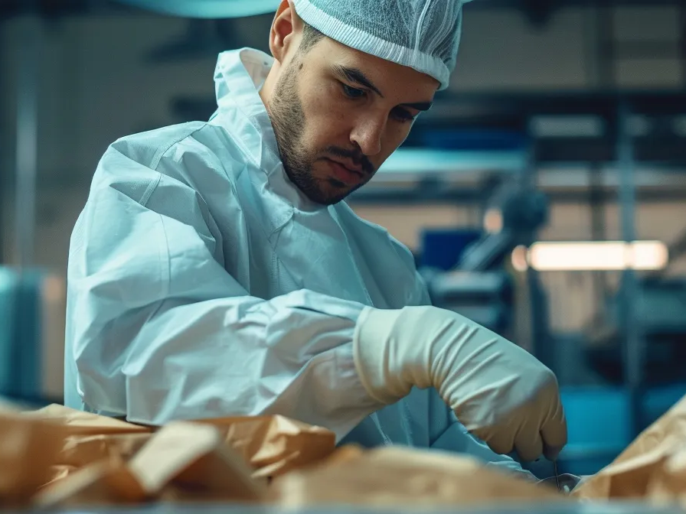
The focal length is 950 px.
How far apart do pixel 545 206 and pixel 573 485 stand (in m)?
3.54

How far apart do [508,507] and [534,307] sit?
4.43 metres

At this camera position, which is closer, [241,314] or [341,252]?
[241,314]

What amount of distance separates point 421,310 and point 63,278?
6733 millimetres

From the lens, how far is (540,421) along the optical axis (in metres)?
0.81

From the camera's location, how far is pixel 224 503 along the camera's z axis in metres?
0.49

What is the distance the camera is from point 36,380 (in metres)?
5.85

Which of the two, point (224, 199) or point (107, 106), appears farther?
point (107, 106)

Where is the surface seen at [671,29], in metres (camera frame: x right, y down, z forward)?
(2.54, -1.76, 7.42)

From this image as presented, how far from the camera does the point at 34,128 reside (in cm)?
678

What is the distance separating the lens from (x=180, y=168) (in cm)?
104

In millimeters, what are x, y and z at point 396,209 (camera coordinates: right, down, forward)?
(453, -403, 8029)

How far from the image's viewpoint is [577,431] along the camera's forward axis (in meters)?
4.14

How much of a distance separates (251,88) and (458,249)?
3.32 meters

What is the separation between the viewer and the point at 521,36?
7678 mm

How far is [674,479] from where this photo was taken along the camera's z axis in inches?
19.6

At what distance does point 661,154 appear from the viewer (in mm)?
6673

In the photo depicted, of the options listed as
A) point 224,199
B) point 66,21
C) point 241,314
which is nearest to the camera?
point 241,314

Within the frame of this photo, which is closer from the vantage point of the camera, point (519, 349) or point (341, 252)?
point (519, 349)

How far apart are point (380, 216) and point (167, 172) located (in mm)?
6883

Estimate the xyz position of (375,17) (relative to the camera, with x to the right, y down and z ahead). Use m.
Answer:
(0.04, -0.27, 1.09)

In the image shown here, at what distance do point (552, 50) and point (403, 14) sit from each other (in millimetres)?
6905

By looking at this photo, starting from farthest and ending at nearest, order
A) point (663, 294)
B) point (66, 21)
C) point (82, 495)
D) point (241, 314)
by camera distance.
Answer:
1. point (66, 21)
2. point (663, 294)
3. point (241, 314)
4. point (82, 495)
